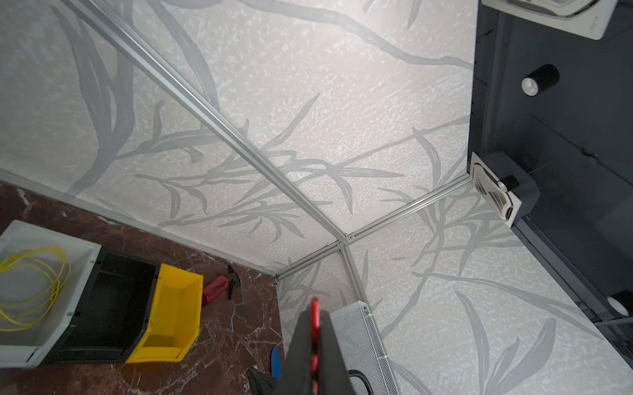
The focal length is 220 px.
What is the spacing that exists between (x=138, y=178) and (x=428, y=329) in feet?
3.20

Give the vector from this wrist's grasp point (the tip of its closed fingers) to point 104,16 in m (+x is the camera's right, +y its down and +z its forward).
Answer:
(-0.290, -0.284, 0.211)

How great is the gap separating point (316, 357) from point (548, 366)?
0.90 metres

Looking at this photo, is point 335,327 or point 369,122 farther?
point 335,327

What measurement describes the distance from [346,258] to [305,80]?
72.6 cm

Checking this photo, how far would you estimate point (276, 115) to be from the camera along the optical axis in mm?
518

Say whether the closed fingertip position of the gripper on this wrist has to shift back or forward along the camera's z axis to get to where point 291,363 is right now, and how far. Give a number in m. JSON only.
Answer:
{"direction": "back", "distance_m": 0.028}

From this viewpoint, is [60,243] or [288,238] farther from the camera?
[288,238]

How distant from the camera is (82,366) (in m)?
0.41

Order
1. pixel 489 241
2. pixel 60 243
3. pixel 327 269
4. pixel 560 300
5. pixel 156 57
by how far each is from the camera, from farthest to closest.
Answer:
pixel 327 269 > pixel 489 241 > pixel 560 300 > pixel 60 243 > pixel 156 57

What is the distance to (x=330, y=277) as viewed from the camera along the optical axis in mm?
1014

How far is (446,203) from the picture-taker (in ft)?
2.98

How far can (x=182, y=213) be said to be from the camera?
2.191 feet

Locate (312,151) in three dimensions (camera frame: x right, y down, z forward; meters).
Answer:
(-0.007, -0.119, 0.625)

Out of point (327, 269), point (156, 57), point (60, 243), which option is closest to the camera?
point (156, 57)

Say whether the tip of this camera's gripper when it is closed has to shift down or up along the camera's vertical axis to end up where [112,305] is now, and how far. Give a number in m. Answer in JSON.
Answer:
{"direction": "down", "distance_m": 0.171}

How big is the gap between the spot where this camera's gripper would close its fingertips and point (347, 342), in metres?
0.91

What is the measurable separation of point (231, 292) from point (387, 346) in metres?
0.58

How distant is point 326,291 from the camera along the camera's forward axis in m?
1.00

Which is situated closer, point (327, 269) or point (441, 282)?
point (441, 282)

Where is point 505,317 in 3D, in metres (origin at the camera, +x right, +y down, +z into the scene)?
(0.587, 0.349, 0.681)

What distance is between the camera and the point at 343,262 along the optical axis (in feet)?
3.33

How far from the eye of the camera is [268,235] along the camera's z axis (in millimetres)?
876

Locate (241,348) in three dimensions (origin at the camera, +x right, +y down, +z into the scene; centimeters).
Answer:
(-24.0, 46.2, 72.1)

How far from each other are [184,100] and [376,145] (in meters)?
0.49

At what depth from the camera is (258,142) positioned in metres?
0.56

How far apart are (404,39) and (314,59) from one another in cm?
19.3
